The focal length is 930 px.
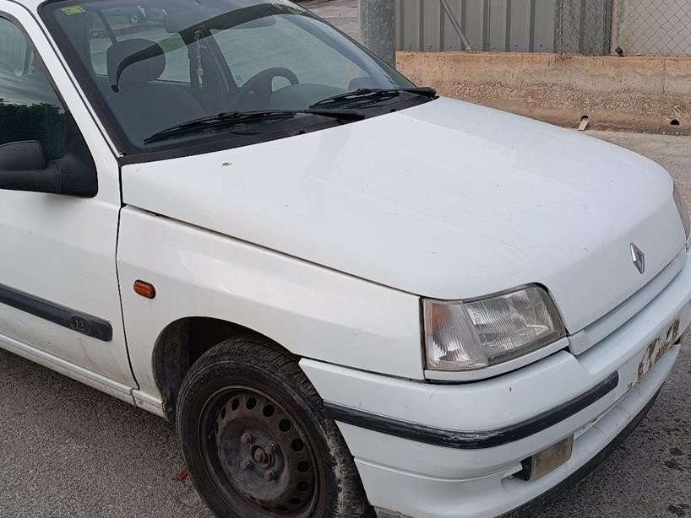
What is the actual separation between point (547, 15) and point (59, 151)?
5931mm

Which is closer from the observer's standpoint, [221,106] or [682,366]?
[221,106]

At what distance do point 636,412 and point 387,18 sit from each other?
410cm

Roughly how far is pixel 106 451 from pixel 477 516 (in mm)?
1576

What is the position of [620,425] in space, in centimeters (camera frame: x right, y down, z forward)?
(79, 48, 277)

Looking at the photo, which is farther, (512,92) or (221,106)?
(512,92)

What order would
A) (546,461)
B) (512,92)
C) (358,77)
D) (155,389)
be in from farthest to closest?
1. (512,92)
2. (358,77)
3. (155,389)
4. (546,461)

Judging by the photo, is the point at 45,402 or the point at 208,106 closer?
the point at 208,106

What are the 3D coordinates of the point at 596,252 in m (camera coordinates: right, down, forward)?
(0.69, -0.02, 2.62)

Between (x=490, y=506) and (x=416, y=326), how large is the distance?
0.53 m

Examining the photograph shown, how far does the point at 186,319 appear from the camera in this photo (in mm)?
2793

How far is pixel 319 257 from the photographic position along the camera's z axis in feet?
7.97

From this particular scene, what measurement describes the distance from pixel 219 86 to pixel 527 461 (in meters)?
1.71

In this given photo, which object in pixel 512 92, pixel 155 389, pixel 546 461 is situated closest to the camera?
pixel 546 461

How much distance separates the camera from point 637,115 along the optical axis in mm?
7656

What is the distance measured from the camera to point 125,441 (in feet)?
11.5

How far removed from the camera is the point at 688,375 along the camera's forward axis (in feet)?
12.9

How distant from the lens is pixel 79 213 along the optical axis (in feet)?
9.67

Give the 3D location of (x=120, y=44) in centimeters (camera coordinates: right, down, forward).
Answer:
(-80, -77, 322)

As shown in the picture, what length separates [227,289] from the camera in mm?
2571

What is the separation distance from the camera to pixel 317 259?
95.8 inches

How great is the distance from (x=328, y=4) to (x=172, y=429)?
25.5m

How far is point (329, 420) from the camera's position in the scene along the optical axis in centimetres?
251
